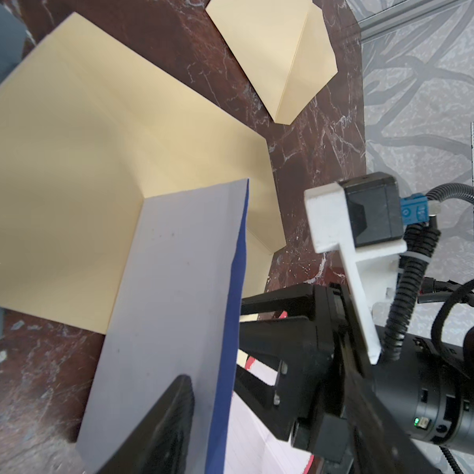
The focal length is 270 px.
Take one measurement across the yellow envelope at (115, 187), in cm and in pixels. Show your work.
Real size ≈ 15.6 cm
Edges: (31, 314), (183, 85)
Size in the image = sqrt((183 - 31)^2 + (314 - 85)^2) = 275 px
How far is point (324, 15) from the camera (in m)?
0.419
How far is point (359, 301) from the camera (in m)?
0.137
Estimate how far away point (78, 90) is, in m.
0.135
